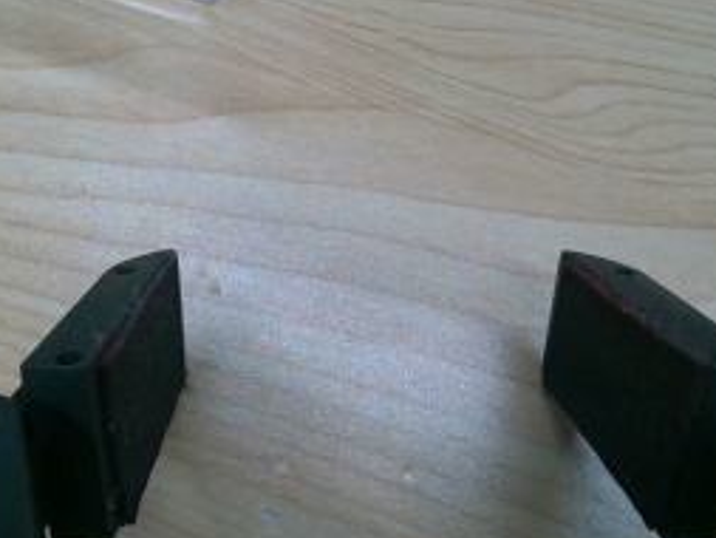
Along the optical axis, what's the offset from the point at (x=536, y=293) to the point at (x=41, y=1)?

30 mm

Along the optical axis, what's the offset from the point at (x=301, y=471) to the point at (x=488, y=123)?

38 mm

For this image, determine the depth of the point at (x=230, y=536).

91 mm

Give an estimate of the distance between the point at (x=301, y=471) and the point at (x=284, y=256).

40 mm

Camera-to-point at (x=295, y=369) range?

104 mm

What's the depth of the point at (x=284, y=256) in this frame?

115 mm

